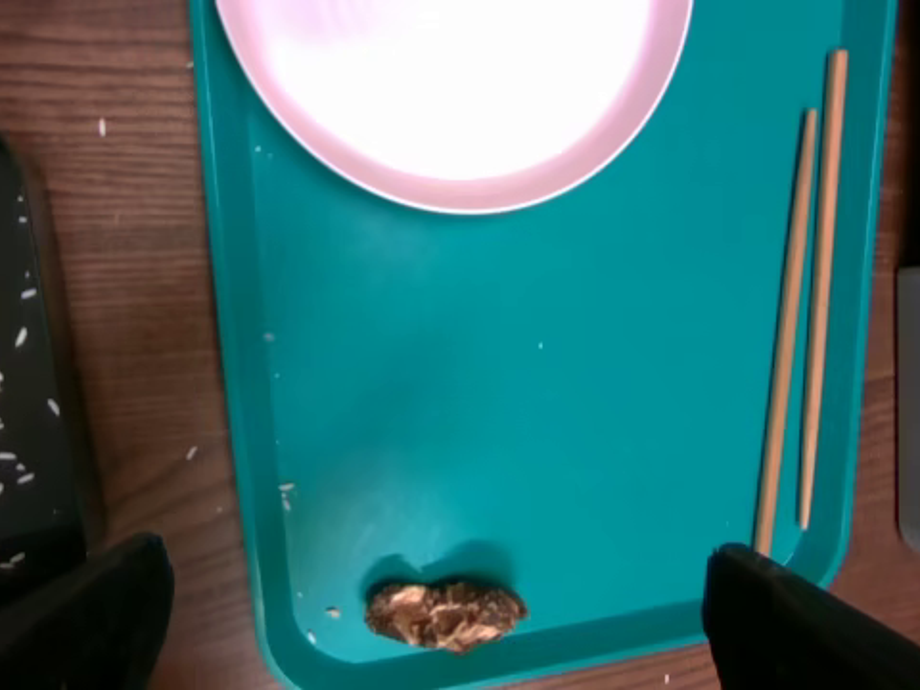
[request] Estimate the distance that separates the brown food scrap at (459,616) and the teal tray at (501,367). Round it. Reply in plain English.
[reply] 11 centimetres or so.
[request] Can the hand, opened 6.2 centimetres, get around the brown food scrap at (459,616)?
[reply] Yes
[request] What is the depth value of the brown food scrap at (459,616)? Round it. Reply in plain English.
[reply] Depth: 27 centimetres.
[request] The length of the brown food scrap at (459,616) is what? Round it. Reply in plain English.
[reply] About 7 centimetres.
